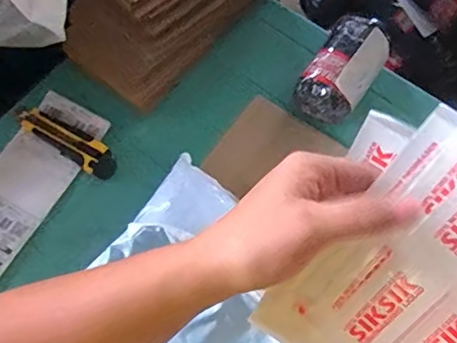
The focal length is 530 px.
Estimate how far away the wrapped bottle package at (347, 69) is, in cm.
67.1
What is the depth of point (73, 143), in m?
0.667
